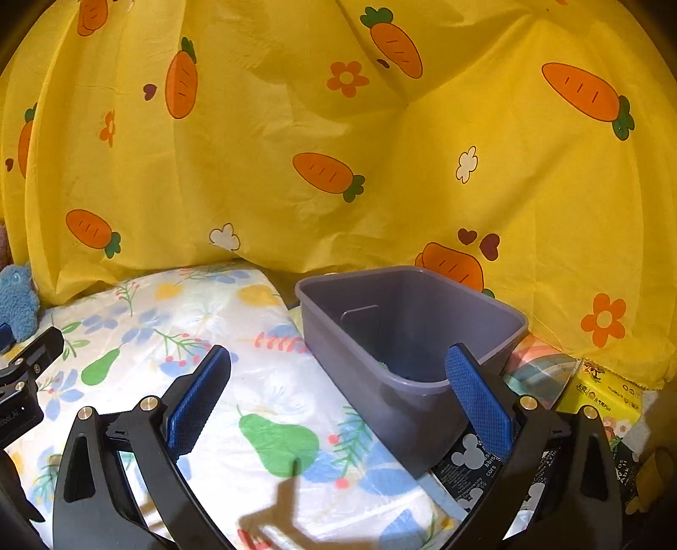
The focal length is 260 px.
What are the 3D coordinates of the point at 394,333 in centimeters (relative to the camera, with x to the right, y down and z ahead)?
(10.4, 10.1, 45.5)

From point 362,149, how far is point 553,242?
42.2 centimetres

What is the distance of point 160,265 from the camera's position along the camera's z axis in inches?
18.39

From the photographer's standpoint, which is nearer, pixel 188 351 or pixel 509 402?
pixel 509 402

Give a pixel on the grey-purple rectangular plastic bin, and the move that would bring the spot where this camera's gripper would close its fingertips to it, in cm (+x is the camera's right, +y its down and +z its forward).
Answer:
[406, 334], offset (12.5, 6.7, 32.0)

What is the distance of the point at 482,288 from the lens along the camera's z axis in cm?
44.3

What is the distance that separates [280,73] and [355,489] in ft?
2.152

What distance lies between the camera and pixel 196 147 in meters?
0.358

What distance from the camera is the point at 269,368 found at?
11.35 inches

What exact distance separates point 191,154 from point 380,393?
438 millimetres

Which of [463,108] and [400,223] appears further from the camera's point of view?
[400,223]

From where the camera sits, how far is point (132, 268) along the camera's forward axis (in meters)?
0.454

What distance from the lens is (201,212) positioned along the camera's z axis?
409 mm

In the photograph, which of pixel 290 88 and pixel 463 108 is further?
pixel 290 88

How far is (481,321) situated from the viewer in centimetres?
32.6

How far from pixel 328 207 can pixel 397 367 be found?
36.8cm

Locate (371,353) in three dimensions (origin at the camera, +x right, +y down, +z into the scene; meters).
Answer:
(0.061, 0.134, 0.441)

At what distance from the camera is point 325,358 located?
0.282 metres
